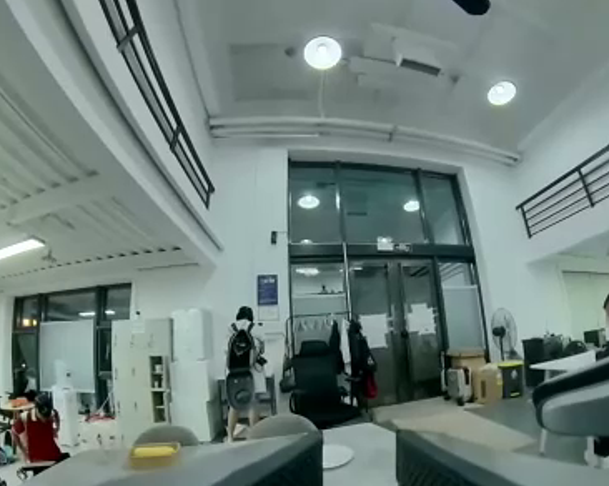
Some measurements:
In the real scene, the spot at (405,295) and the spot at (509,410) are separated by 229 cm, point to point.
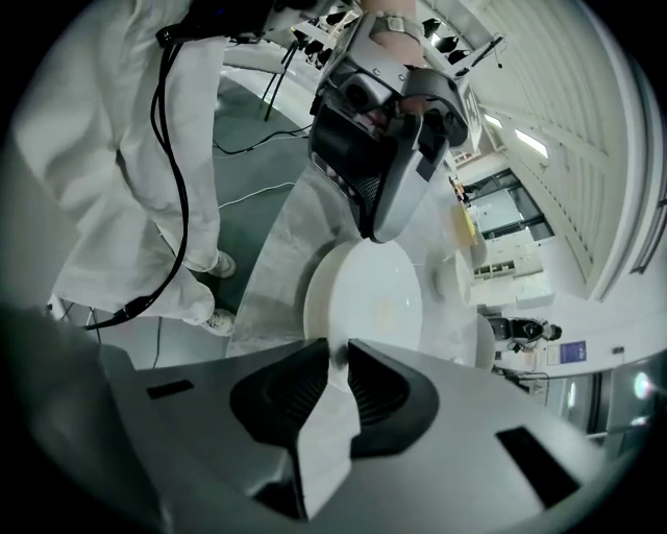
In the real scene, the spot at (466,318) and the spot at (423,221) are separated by 31 cm, point to point.
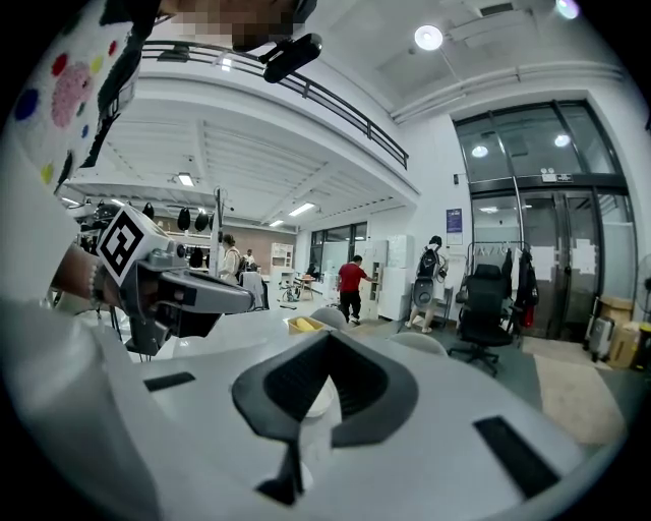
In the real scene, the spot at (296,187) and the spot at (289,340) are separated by 314 cm, point to point.
